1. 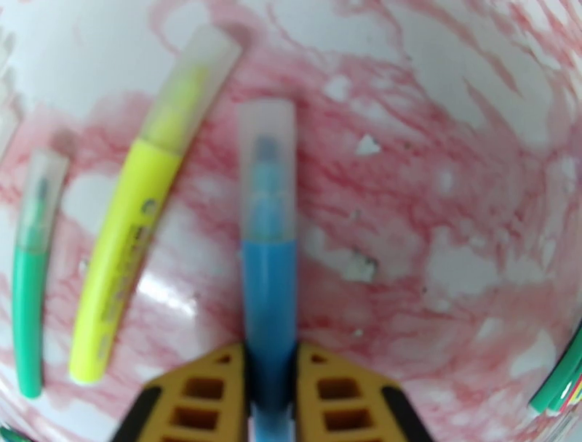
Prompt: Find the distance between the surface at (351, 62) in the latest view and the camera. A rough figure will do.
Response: About 8 cm from the camera.

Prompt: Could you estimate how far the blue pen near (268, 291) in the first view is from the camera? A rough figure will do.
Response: The camera is 8 cm from the blue pen near (268, 291) in the first view.

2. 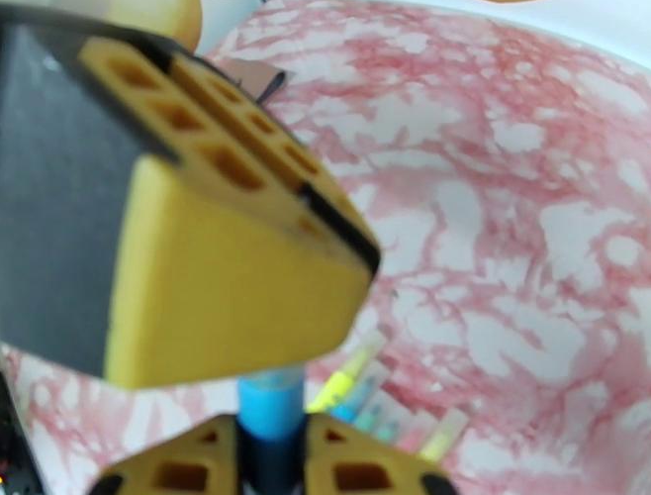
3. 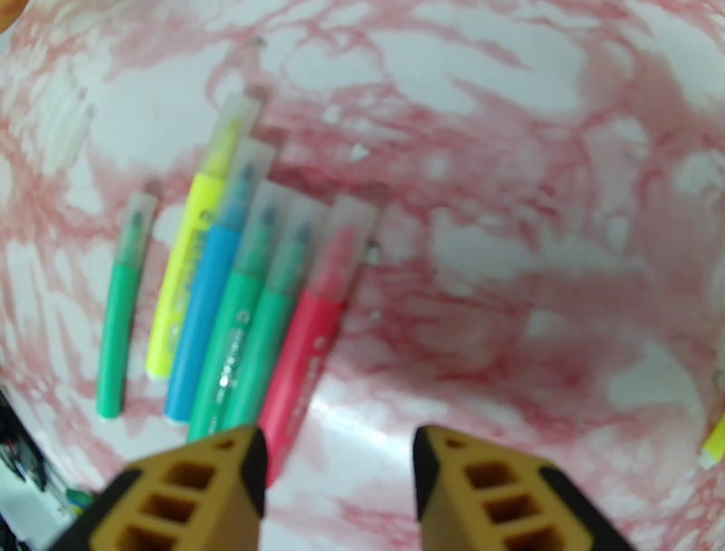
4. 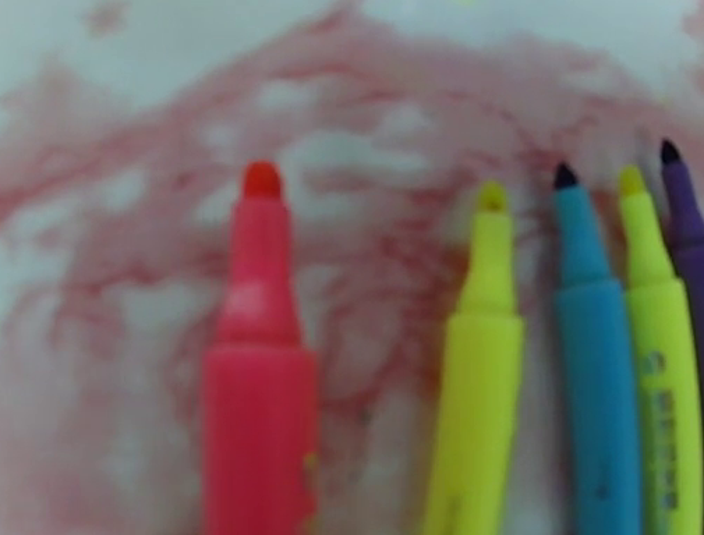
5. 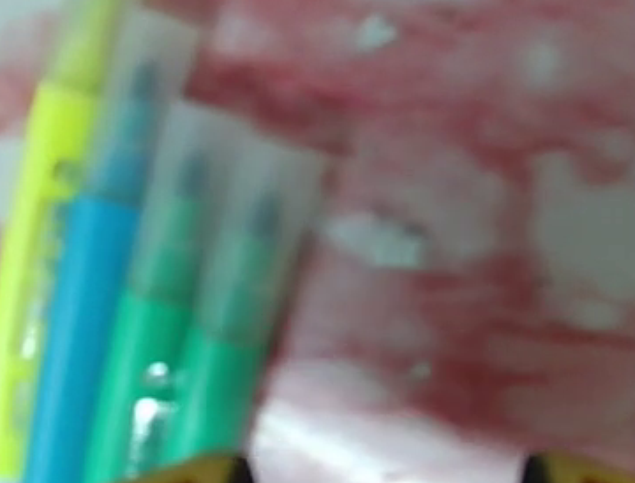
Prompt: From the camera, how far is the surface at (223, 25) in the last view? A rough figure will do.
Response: The depth is 13 cm.

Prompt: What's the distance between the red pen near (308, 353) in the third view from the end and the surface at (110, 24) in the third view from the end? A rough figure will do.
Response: About 26 cm, straight-line.

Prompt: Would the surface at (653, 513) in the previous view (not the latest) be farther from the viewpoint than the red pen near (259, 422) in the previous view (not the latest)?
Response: yes

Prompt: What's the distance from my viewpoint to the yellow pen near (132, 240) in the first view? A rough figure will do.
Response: 8 cm from the camera.

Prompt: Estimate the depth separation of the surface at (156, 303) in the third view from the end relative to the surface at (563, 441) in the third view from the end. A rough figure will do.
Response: 5 cm behind.

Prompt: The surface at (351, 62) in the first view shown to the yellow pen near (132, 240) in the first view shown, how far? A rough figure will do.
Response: That's roughly 8 cm.

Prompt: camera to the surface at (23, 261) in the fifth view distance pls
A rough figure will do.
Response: Estimated at 14 cm.

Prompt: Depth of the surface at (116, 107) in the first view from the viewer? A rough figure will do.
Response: Approximately 8 cm.

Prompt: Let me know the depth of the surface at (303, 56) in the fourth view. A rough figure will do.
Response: About 12 cm.

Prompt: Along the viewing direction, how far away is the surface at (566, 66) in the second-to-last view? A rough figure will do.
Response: It's 13 cm away.

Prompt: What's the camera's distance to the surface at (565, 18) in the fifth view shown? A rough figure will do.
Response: Maybe 11 cm.

